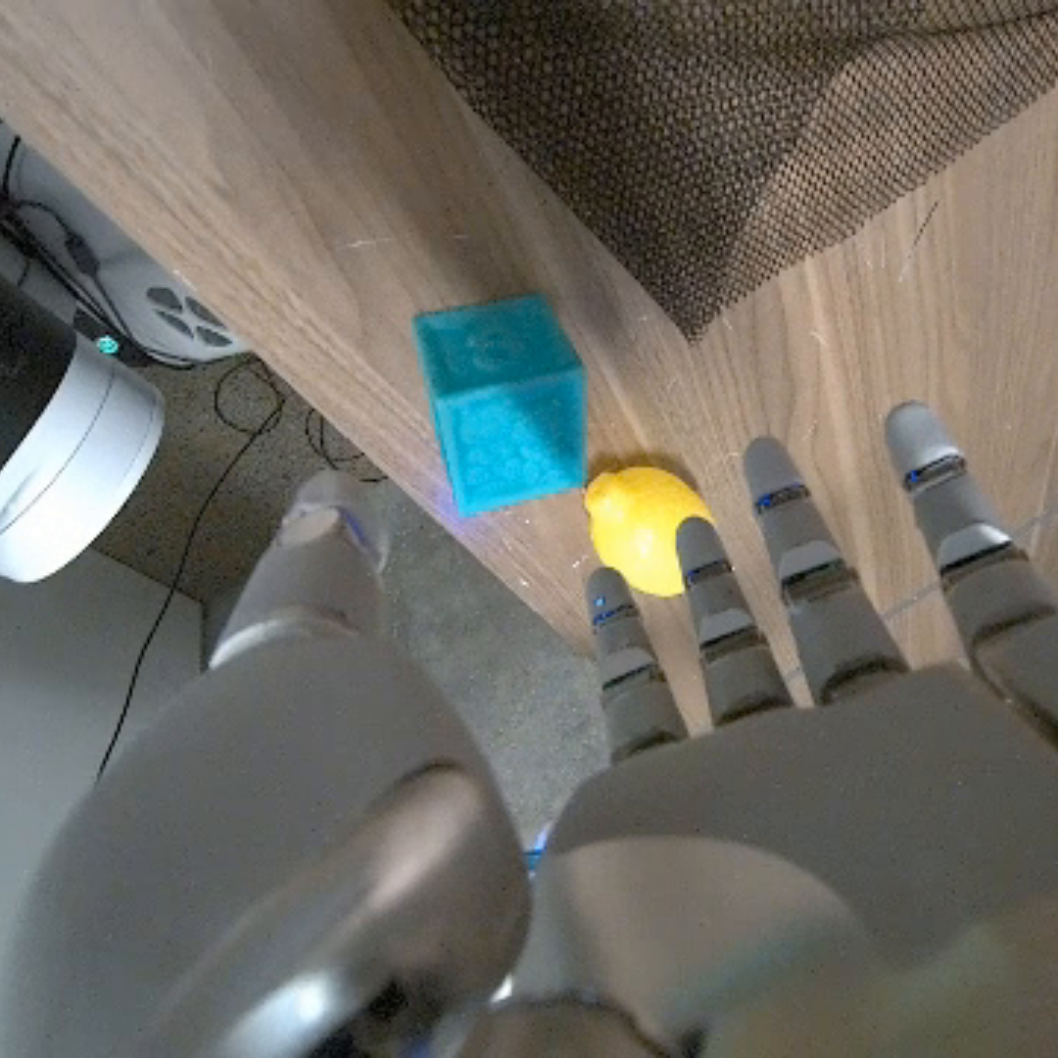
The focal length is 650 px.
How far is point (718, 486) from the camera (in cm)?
40.3
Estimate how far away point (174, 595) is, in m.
1.522
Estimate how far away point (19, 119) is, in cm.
18.1
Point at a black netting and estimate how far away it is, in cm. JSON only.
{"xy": [730, 121], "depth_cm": 25.4}
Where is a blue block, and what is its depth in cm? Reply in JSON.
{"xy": [501, 365], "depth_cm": 24.2}
